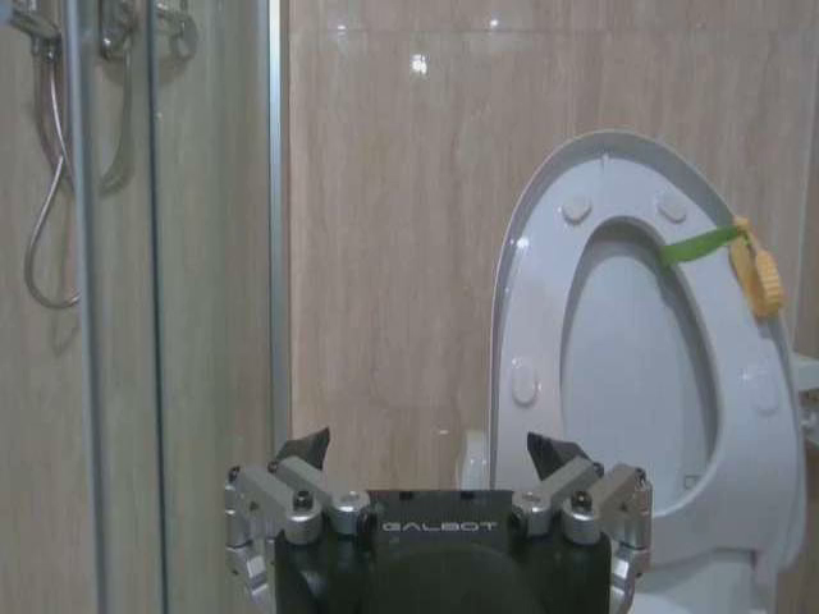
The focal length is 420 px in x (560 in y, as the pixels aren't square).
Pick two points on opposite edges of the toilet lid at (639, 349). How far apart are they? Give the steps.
Real size ≈ 37.2 cm
Edges: (493, 347), (788, 353)
Apparent size = sqrt((788 - 493)^2 + (353 - 347)^2) = 295 px
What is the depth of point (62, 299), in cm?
93.8
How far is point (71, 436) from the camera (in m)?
0.96
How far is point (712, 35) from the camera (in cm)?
83.4
